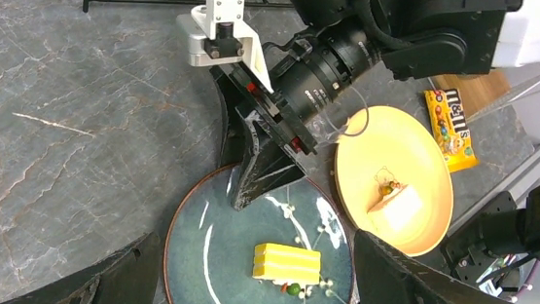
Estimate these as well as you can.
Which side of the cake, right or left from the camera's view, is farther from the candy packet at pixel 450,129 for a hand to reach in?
left
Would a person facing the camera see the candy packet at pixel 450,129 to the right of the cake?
no
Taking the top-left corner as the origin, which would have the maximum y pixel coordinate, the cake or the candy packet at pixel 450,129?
the cake
